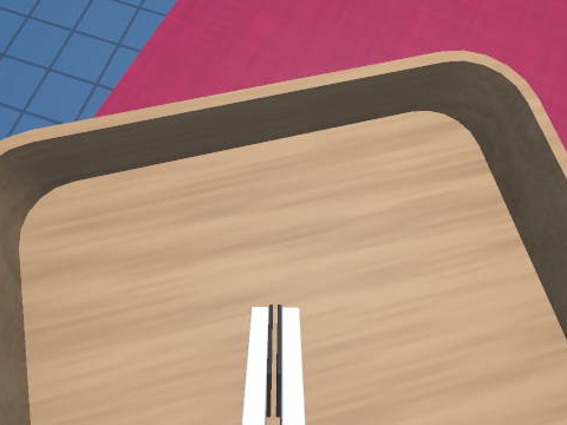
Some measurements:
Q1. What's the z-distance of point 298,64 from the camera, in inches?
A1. I'd estimate 8.0in.

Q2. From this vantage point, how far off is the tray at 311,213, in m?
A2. It's roughly 0.177m from the lens.

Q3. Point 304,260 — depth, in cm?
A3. It's 17.0cm away.

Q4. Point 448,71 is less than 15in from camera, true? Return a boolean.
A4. true

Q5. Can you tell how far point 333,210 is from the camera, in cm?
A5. The depth is 17.8cm.

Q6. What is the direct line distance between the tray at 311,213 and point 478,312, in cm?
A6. approx 7.7cm

